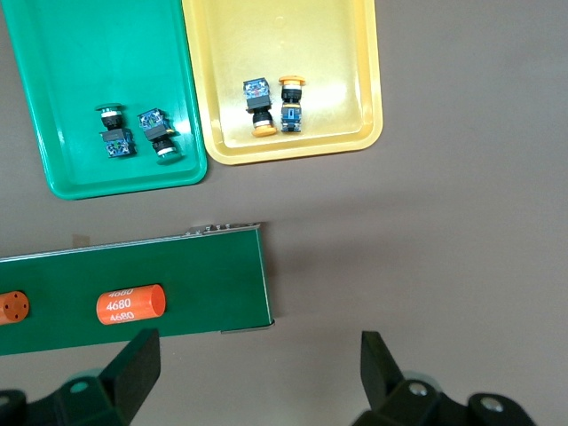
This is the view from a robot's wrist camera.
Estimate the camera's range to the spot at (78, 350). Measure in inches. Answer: 23.9 inches.
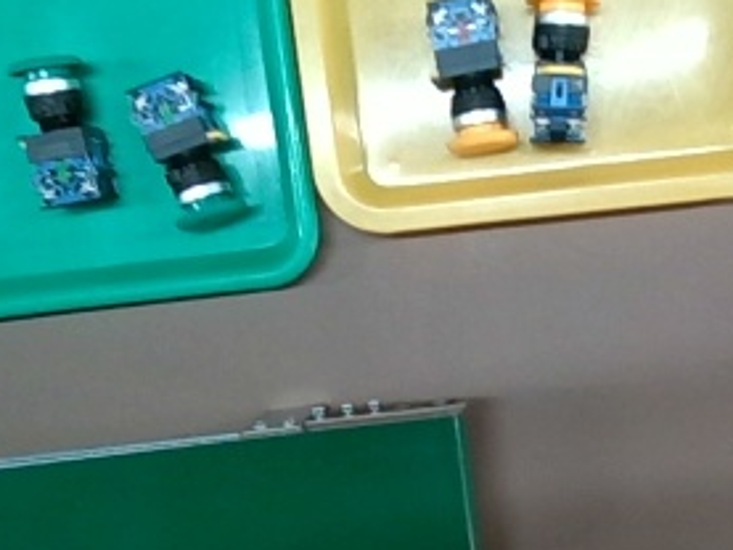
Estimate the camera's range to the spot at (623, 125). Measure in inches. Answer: 21.8 inches.
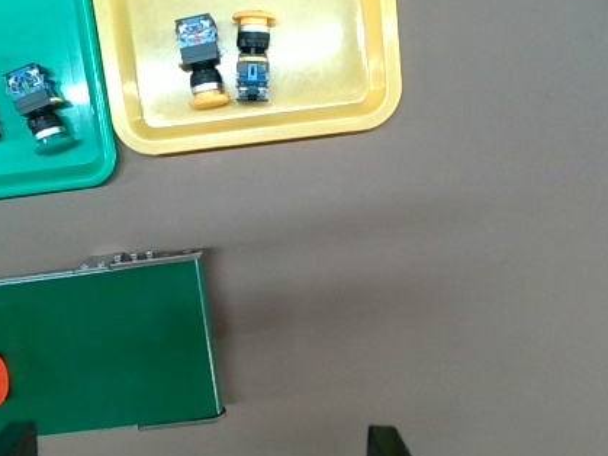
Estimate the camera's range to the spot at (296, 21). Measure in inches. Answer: 20.7 inches.
